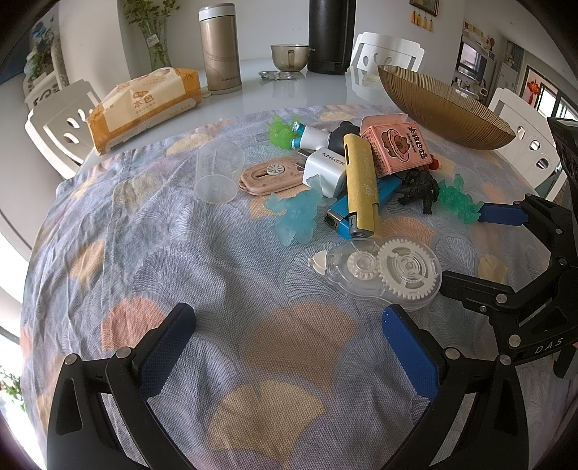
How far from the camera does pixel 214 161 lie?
0.19m

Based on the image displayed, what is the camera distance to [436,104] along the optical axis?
0.19 m

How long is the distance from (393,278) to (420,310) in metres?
0.03

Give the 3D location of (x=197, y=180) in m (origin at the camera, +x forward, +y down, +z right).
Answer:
(0.177, -0.053, -0.077)

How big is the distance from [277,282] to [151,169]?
0.588 ft

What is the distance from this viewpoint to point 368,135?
150mm

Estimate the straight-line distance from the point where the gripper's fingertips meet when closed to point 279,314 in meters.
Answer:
0.02

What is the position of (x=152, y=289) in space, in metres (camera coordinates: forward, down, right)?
(0.118, 0.030, -0.083)

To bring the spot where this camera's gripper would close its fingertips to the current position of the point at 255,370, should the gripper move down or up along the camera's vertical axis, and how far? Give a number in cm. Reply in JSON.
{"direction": "down", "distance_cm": 2.8}

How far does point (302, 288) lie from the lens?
122 millimetres

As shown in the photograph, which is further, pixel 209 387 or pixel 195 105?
pixel 195 105

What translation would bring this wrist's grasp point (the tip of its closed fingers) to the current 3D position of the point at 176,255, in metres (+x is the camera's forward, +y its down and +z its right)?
(0.002, -0.026, -0.071)

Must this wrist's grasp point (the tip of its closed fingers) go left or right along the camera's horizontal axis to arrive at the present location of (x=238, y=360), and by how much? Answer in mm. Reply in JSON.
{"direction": "left", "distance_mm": 23}

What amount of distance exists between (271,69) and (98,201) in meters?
0.60

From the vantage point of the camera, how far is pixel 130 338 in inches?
3.86

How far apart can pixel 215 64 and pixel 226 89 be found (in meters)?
0.06

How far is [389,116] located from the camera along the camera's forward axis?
0.496 ft

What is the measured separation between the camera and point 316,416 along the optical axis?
0.263 feet

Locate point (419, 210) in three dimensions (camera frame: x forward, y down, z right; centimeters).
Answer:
(16.0, -2.6, 11.0)

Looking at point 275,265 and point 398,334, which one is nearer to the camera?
point 398,334

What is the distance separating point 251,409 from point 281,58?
25.48 inches

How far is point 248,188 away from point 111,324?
0.453 feet

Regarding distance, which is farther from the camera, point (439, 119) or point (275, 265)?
point (439, 119)

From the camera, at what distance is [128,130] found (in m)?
0.24

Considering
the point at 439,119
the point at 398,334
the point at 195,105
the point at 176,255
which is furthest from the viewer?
the point at 195,105

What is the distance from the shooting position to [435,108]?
0.640 ft

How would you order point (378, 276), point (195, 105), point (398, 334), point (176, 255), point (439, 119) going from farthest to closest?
point (195, 105)
point (439, 119)
point (176, 255)
point (378, 276)
point (398, 334)
